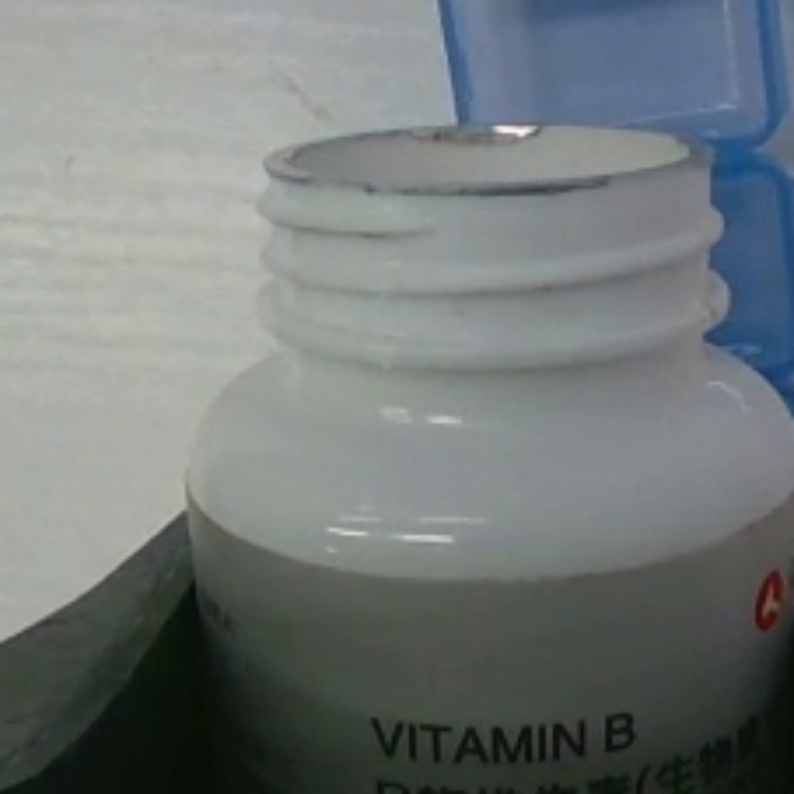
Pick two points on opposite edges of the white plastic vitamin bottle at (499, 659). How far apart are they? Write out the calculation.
Actual size ≈ 4.4 cm
Edges: (211, 659), (785, 659)
Size in pixels = 785 - 211 = 574 px
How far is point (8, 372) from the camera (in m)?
0.20
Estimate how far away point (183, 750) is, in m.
0.10
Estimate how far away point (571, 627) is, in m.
0.09
